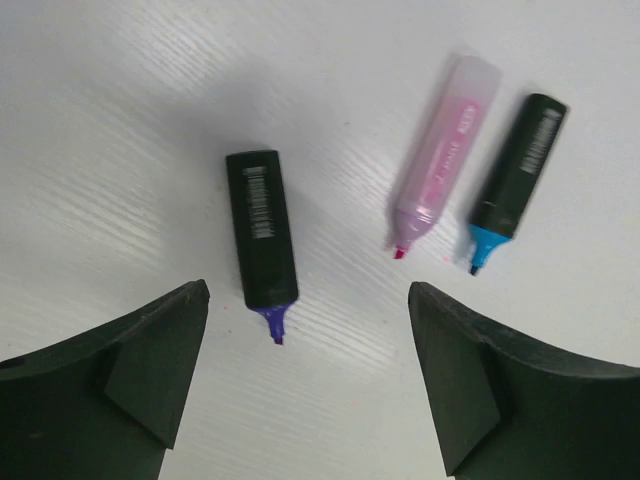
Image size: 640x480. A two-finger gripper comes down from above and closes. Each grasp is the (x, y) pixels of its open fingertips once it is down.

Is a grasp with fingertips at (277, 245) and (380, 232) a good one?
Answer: No

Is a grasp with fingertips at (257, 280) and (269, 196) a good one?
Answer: No

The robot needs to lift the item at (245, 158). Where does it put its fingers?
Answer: [[214, 262], [313, 246]]

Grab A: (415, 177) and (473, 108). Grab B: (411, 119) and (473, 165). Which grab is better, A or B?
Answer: B

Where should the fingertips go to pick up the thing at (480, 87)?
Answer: [[398, 145], [470, 178]]

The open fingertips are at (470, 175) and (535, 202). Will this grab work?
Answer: Yes

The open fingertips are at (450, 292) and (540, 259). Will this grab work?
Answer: No

